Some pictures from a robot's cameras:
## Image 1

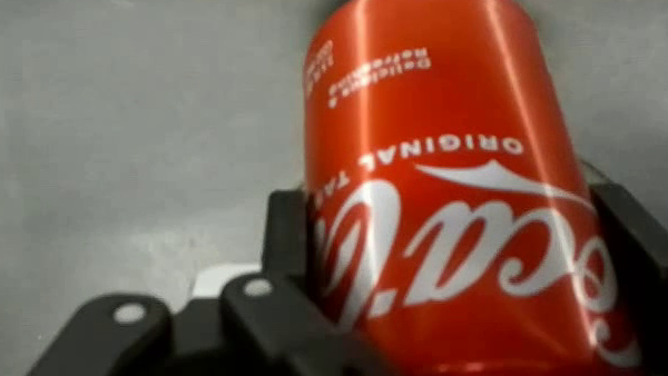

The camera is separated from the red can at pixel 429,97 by 150 mm.
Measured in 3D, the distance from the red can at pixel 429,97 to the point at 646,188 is 106 mm.
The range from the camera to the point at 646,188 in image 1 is 230 mm.
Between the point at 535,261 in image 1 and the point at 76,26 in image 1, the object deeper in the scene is the point at 76,26 in image 1.
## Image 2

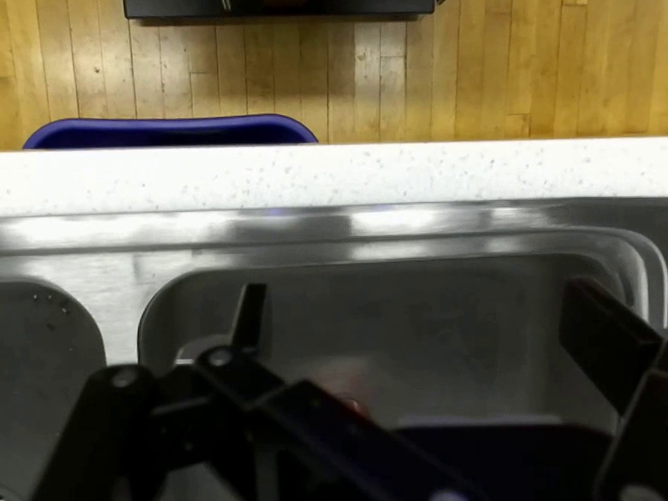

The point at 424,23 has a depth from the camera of 1181 mm.
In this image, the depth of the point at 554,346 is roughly 503 mm.
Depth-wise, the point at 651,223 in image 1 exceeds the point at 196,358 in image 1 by 31 mm.
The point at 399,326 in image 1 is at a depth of 129 mm.
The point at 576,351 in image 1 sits 125 mm from the camera.
